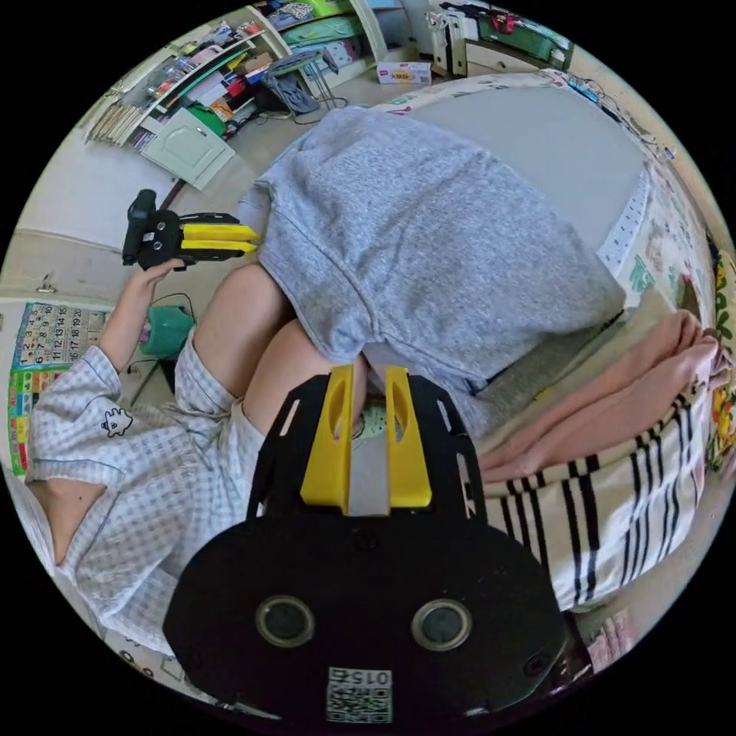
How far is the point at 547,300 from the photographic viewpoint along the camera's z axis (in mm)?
299

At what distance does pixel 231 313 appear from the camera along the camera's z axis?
0.468 meters

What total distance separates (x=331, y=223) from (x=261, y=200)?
27.5 centimetres

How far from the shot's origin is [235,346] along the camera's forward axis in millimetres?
489

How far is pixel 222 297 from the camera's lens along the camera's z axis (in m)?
0.462

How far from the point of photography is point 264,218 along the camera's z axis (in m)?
0.451

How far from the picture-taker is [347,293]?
0.396 m

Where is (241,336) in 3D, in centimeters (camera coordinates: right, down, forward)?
(-33.0, -9.9, 48.8)

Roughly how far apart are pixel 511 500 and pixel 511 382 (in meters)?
0.212

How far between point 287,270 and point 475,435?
528 millimetres

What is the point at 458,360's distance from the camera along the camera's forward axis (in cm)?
36.8

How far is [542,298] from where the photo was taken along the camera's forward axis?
0.987 ft

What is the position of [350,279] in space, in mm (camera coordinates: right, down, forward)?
(-42, -187, 397)

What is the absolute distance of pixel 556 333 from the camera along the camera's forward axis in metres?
0.329

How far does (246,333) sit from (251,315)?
0.154 feet

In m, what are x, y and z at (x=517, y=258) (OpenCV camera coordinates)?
(0.261, -0.210, 0.304)
